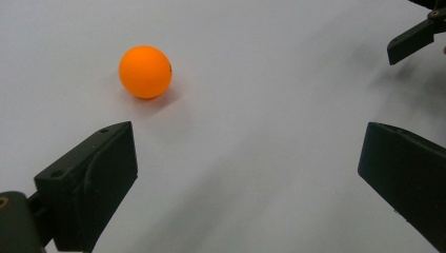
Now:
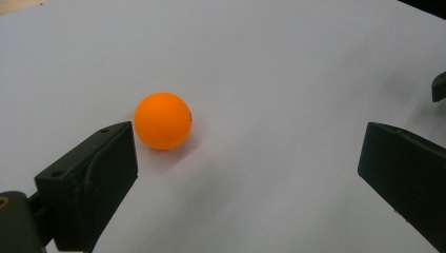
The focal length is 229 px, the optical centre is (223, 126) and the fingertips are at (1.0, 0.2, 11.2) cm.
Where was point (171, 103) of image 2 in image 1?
[153, 56]
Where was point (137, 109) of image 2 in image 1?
[121, 60]
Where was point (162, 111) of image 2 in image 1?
[144, 61]
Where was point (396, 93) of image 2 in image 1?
[362, 61]
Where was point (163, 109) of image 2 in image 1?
[145, 59]
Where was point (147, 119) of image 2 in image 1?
[131, 71]
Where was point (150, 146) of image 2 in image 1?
[134, 94]
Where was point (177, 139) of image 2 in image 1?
[159, 90]
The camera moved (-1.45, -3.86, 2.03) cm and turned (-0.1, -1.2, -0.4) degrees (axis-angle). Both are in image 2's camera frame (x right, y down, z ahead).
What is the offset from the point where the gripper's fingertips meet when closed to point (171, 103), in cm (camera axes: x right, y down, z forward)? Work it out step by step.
Same point in image 1: (153, 56)
Lens distortion: small
With the camera's turn undone = (153, 56) rotated by (0.1, 1.2, 0.4) degrees = (159, 56)
Disparity in y = 56 − 103 = -47 px
Pixels from centre = 56 − 126 = -70 px
Depth = (focal length × move down − pixels from centre × move ahead) ÷ disparity = (229 × (-3.86) − (-70) × 2.03) ÷ (-47) = (-883.94 − (-142.1)) ÷ (-47) = -741.84 ÷ (-47) = 15.8 cm
Right of the camera = (x − centre x) × depth ÷ focal length = (171 − 223) × 15.8 ÷ 229 = -3.6 cm
Down from the camera = (y − centre y) × depth ÷ focal length = (103 − 126) × 15.8 ÷ 229 = -1.6 cm
From the fingertips = (right, down, depth) − fingertips = (-3.6, -1.6, 15.8) − (1.0, 0.2, 11.2) = (-4.6, -1.8, 4.6) cm
Between the fingers? no
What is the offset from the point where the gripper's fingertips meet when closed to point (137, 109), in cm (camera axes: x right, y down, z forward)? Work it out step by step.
Same point in image 1: (121, 60)
Lens distortion: small
With the camera's turn undone = (121, 60) rotated by (0.1, 1.2, 0.4) degrees = (127, 59)
Disparity in y = 59 − 109 = -50 px
Pixels from centre = 59 − 126 = -67 px
Depth = (focal length × move down − pixels from centre × move ahead) ÷ disparity = (229 × (-3.86) − (-67) × 2.03) ÷ (-50) = (-883.94 − (-136.01)) ÷ (-50) = -747.93 ÷ (-50) = 15.0 cm
Right of the camera = (x − centre x) × depth ÷ focal length = (137 − 223) × 15.0 ÷ 229 = -5.6 cm
Down from the camera = (y − centre y) × depth ÷ focal length = (109 − 126) × 15.0 ÷ 229 = -1.1 cm
From the fingertips = (right, down, depth) − fingertips = (-5.6, -1.1, 15.0) − (1.0, 0.2, 11.2) = (-6.6, -1.3, 3.8) cm
Between the fingers? no
